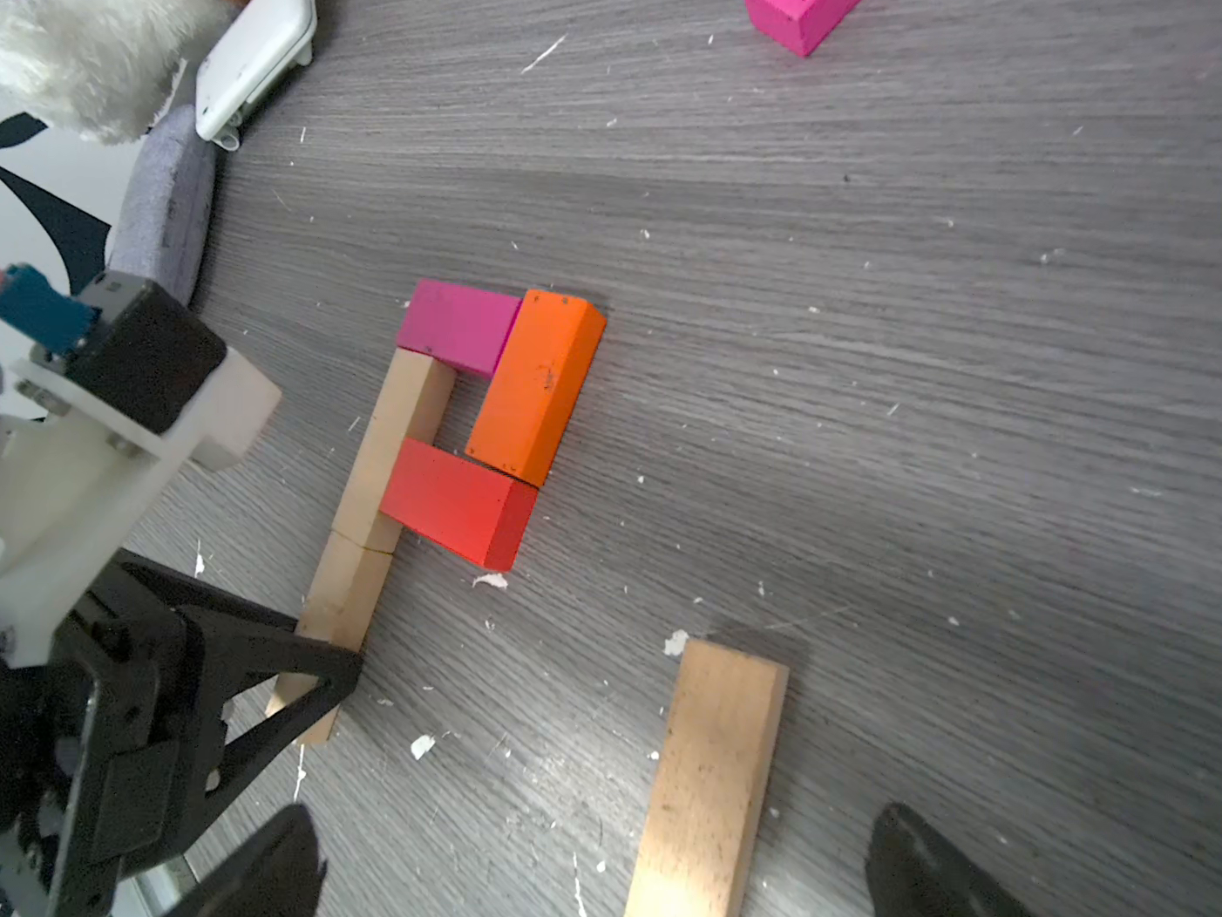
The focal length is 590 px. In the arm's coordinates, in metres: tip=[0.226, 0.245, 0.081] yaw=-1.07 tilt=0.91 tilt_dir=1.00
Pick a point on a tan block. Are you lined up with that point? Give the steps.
Tan block: at (730, 686)
Spot straight below the gripper: (727, 788)
Error right in the picture ≈ 0.003 m
Error up in the picture ≈ 0.021 m
Picture right, in the arm's axes = (cos(yaw), sin(yaw)) = (cos(-1.07), sin(-1.07)) = (0.480, -0.877)
Picture up, in the arm's axes = (-sin(yaw), cos(yaw)) = (0.877, 0.480)
Move = error right · picture right + error up · picture up = 0.003 · (0.480, -0.877) + 0.021 · (0.877, 0.480) = (0.020, 0.007) m
Goal = tip + move = (0.226, 0.245) + (0.020, 0.007) = (0.246, 0.252) m
Length of the move = √(0.020² + 0.007²) = 0.021 m
Lined up (within 0.02 m)? 0.021 ≥ 0.02, so no
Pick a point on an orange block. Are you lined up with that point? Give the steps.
Orange block: at (550, 345)
Spot straight below the gripper: (727, 788)
Error right in the picture ≈ -0.053 m
Error up in the picture ≈ 0.124 m
Picture right, in the arm's axes = (cos(yaw), sin(yaw)) = (cos(-1.07), sin(-1.07)) = (0.480, -0.877)
Picture up, in the arm's axes = (-sin(yaw), cos(yaw)) = (0.877, 0.480)
Move = error right · picture right + error up · picture up = -0.053 · (0.480, -0.877) + 0.124 · (0.877, 0.480) = (0.083, 0.106) m
Goal = tip + move = (0.226, 0.245) + (0.083, 0.106) = (0.309, 0.351) m
Length of the move = √(0.083² + 0.106²) = 0.135 m
Lined up (within 0.02 m)? 0.135 ≥ 0.02, so no
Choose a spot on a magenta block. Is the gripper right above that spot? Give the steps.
Magenta block: at (457, 323)
Spot straight below the gripper: (727, 788)
Error right in the picture ≈ -0.098 m
Error up in the picture ≈ 0.146 m
Picture right, in the arm's axes = (cos(yaw), sin(yaw)) = (cos(-1.07), sin(-1.07)) = (0.480, -0.877)
Picture up, in the arm's axes = (-sin(yaw), cos(yaw)) = (0.877, 0.480)
Move = error right · picture right + error up · picture up = -0.098 · (0.480, -0.877) + 0.146 · (0.877, 0.480) = (0.081, 0.156) m
Goal = tip + move = (0.226, 0.245) + (0.081, 0.156) = (0.307, 0.401) m
Length of the move = √(0.081² + 0.156²) = 0.176 m
Lined up (within 0.02 m)? 0.176 ≥ 0.02, so no
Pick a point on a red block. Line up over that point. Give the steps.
Red block: at (457, 501)
Spot straight below the gripper: (727, 788)
Error right in the picture ≈ -0.093 m
Error up in the picture ≈ 0.080 m
Picture right, in the arm's axes = (cos(yaw), sin(yaw)) = (cos(-1.07), sin(-1.07)) = (0.480, -0.877)
Picture up, in the arm's axes = (-sin(yaw), cos(yaw)) = (0.877, 0.480)
Move = error right · picture right + error up · picture up = -0.093 · (0.480, -0.877) + 0.080 · (0.877, 0.480) = (0.026, 0.120) m
Goal = tip + move = (0.226, 0.245) + (0.026, 0.120) = (0.252, 0.365) m
Length of the move = √(0.026² + 0.120²) = 0.123 m
Lined up already (within 0.02 m)? 0.123 ≥ 0.02, so no
